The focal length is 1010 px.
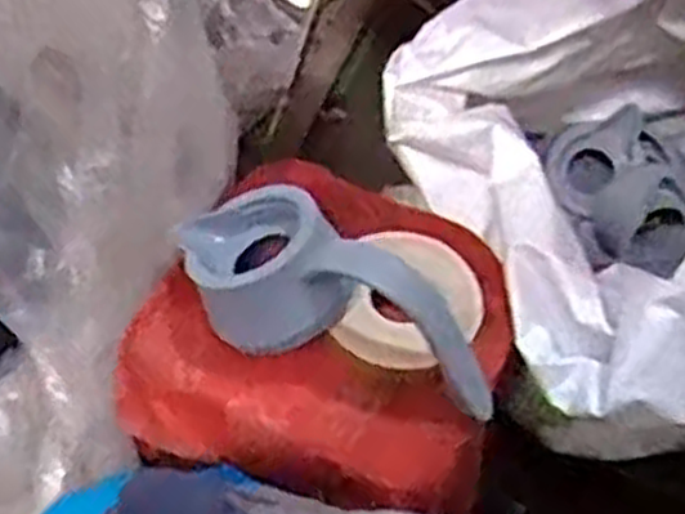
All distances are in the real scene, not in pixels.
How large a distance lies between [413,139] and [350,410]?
229 millimetres

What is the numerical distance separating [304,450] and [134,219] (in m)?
0.187

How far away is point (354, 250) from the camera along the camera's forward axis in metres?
0.572

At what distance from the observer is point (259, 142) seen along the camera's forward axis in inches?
48.42

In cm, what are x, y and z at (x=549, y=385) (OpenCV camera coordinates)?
(13.1, 8.2, 65.6)

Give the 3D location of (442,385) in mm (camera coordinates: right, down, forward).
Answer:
(58, 75, 594)

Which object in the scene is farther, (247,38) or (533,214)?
(247,38)

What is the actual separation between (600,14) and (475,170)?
0.434ft

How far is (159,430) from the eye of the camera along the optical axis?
2.074 feet

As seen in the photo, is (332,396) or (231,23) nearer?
(332,396)

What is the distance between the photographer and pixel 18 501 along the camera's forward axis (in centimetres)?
64.7

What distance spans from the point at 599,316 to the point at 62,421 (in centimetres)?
35.4

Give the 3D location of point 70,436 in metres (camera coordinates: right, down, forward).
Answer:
(-0.181, 0.119, 0.653)

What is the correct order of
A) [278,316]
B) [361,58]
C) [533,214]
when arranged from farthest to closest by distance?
[361,58], [533,214], [278,316]

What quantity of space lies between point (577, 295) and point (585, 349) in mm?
35

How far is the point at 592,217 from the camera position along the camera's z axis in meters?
0.945

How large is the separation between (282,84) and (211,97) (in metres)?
0.585

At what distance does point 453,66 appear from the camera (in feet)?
2.316

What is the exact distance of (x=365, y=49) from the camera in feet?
4.052

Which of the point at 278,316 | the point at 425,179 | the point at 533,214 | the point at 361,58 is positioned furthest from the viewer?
the point at 361,58

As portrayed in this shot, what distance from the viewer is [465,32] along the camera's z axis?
2.380 feet

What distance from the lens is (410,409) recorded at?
1.968 ft

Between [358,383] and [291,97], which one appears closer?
[358,383]
